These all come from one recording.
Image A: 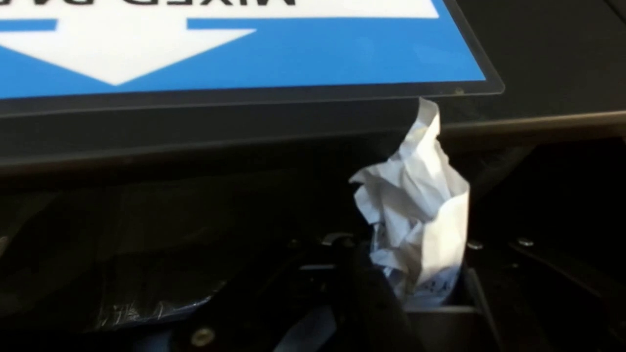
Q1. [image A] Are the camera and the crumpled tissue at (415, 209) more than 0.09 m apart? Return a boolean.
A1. True

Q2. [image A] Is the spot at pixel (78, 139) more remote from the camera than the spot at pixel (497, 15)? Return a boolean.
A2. False

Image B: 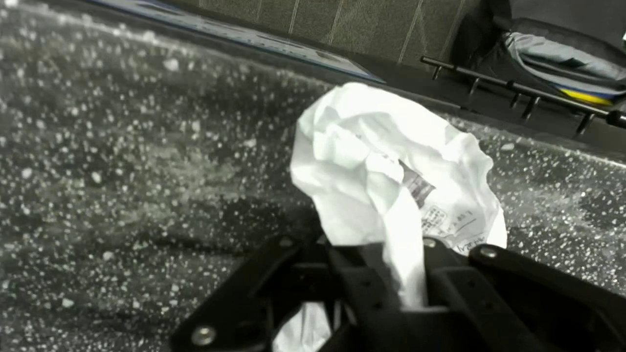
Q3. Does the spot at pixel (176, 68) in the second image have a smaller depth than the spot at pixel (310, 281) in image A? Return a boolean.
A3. False

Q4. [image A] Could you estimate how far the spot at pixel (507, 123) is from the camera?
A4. Roughly 0.139 m

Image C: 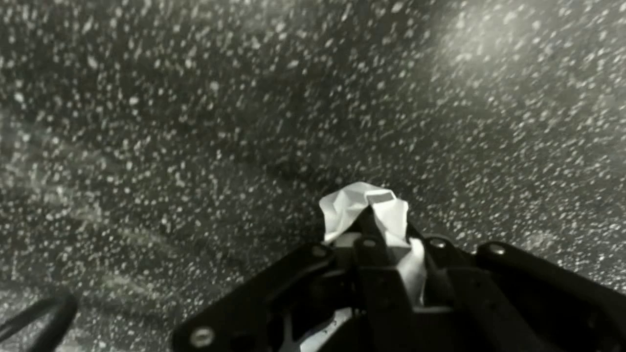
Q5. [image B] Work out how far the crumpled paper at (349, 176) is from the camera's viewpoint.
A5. Roughly 0.131 m

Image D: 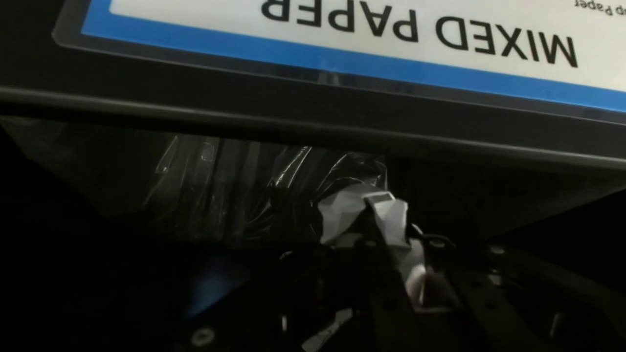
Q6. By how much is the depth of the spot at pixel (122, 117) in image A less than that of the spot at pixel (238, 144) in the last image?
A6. 0.385 m

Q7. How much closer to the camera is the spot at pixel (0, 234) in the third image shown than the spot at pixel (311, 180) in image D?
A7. 0.335 m

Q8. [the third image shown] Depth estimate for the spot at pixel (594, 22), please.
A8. Roughly 0.143 m

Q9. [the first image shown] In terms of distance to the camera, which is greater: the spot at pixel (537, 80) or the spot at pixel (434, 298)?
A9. The spot at pixel (537, 80)

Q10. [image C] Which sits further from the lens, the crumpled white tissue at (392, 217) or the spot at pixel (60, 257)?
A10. The spot at pixel (60, 257)

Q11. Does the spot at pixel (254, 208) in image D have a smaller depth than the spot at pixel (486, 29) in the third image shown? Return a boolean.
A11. False

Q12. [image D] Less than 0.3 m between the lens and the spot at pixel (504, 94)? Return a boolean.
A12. True

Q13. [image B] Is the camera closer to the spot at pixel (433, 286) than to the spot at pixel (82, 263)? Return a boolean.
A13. True

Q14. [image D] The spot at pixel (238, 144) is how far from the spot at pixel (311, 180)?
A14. Roughly 0.113 m

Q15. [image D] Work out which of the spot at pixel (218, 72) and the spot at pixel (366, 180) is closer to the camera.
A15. The spot at pixel (218, 72)

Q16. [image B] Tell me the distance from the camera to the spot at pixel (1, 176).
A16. Roughly 0.149 m

